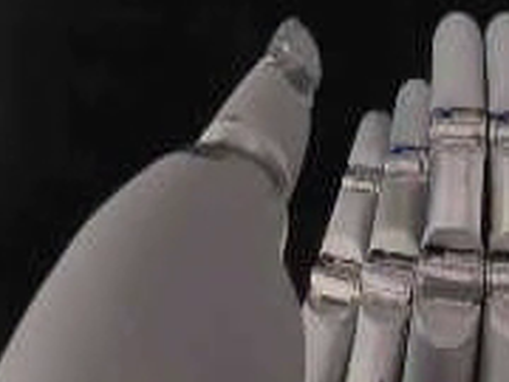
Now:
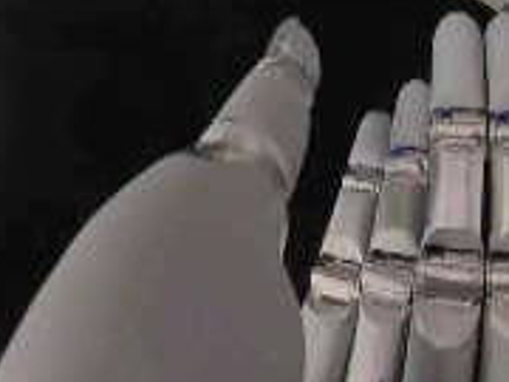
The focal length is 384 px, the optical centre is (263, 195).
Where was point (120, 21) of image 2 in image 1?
[133, 29]
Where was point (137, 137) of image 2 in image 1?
[153, 146]
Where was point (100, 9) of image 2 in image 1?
[113, 18]
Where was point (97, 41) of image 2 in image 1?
[111, 50]
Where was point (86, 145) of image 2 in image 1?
[102, 155]
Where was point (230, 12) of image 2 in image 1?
[244, 19]
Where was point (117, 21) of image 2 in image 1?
[130, 29]
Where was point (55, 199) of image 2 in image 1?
[72, 209]
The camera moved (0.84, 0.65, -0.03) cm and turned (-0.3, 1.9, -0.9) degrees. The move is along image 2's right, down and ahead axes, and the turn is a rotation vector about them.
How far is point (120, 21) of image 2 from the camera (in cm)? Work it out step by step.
Same point in image 1: (133, 29)
Lens distortion: too large to triangulate
Estimated depth ~ 80.6 cm
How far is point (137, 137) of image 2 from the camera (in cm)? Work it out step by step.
Same point in image 1: (153, 146)
Lens distortion: too large to triangulate
Estimated depth ~ 71.2 cm
